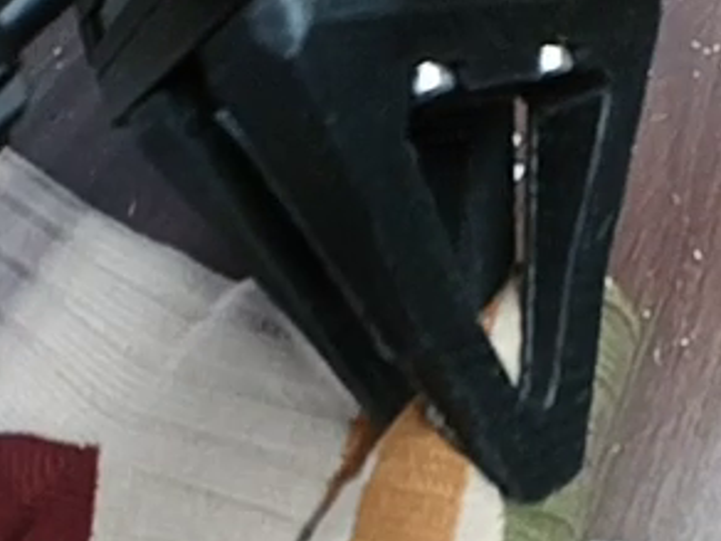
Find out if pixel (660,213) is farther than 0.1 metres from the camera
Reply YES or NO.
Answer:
YES
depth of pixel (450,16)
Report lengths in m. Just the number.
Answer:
0.094
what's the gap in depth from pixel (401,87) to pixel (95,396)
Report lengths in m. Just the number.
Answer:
0.069
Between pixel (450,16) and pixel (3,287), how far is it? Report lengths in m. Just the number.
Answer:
0.130
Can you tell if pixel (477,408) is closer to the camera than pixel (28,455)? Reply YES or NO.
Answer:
YES
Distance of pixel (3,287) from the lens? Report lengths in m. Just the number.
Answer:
0.179
